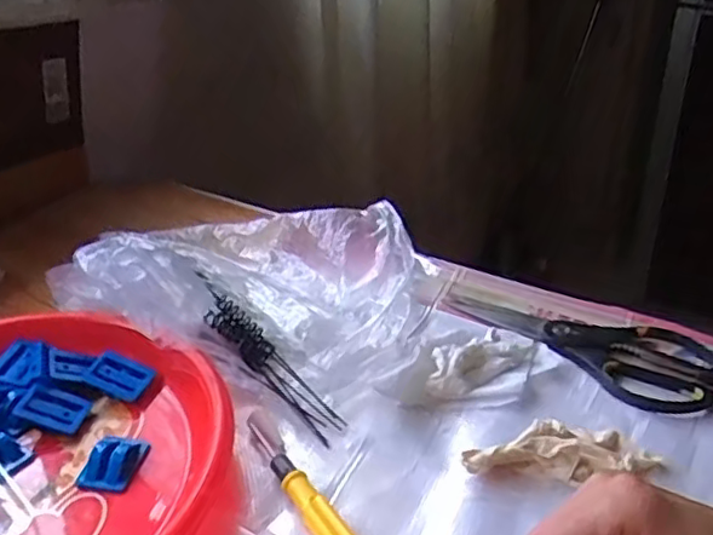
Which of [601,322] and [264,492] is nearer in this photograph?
[264,492]

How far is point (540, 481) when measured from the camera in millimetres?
455

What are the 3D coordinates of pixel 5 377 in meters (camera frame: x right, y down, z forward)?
(-0.266, 0.083, 0.543)

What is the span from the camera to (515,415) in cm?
50.3

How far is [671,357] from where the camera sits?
0.556 metres

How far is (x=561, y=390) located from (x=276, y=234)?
27.1 cm

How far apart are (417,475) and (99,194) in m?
0.548

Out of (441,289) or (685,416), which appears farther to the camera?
(441,289)

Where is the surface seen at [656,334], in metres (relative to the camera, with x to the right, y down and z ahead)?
(0.243, 0.054, 0.575)

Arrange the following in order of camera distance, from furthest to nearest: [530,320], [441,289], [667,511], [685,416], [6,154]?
[6,154] → [441,289] → [530,320] → [685,416] → [667,511]

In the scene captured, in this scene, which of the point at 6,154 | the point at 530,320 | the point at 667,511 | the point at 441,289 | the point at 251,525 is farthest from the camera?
the point at 6,154

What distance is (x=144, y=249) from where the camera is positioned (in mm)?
504

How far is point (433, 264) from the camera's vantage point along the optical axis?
0.684m

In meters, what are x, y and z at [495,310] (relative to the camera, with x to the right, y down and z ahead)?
(0.120, 0.037, 0.615)

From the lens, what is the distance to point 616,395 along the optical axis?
52.5 cm

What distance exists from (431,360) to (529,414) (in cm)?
8.1

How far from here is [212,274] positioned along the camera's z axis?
2.036 ft

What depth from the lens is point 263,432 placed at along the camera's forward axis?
498mm

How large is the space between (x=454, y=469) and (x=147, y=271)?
0.251m

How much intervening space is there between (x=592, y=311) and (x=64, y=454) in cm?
43.2

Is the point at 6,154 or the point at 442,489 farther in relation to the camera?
the point at 6,154

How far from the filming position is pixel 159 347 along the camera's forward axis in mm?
547

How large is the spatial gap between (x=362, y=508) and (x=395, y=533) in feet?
0.088
